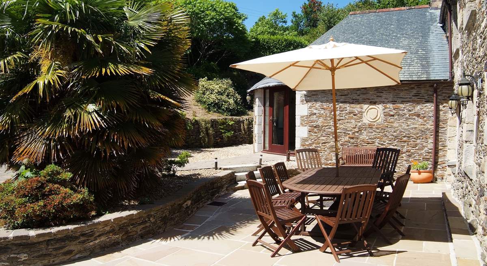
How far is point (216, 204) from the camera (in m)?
6.812
